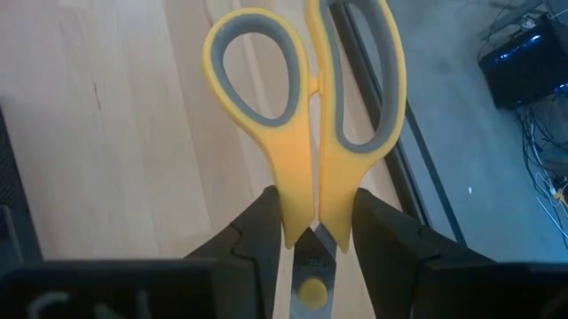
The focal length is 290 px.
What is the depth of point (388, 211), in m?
0.084
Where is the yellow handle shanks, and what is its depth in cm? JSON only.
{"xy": [302, 199], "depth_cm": 10.7}
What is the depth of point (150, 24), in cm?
30.4
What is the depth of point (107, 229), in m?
0.232
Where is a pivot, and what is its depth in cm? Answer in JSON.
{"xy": [310, 290], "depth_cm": 10.5}
